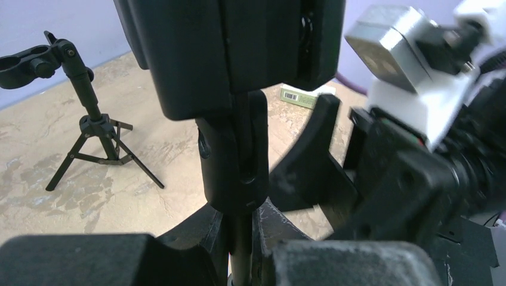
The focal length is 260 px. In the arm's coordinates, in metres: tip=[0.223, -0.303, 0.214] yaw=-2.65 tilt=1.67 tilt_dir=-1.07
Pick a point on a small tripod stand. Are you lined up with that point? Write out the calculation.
Small tripod stand: pixel (41, 59)
Going straight down, the gripper lands: below the picture
Gap right in the picture ≈ -0.201 m
Gap up in the picture ≈ 0.144 m
Picture right, in the arm's axes = (cos(yaw), sin(yaw)) = (cos(-2.65), sin(-2.65)) = (-0.882, -0.472)
Picture up, in the arm's axes = (-sin(yaw), cos(yaw)) = (0.472, -0.882)
Move = gap right · picture right + gap up · picture up = -0.201 · (-0.882, -0.472) + 0.144 · (0.472, -0.882) = (0.245, -0.032) m
New position = tip + move = (0.223, -0.303) + (0.245, -0.032) = (0.468, -0.335) m
Length of the move = √(0.245² + (-0.032)²) = 0.247 m
Lined up (within 0.02 m)? 0.247 ≥ 0.02, so no
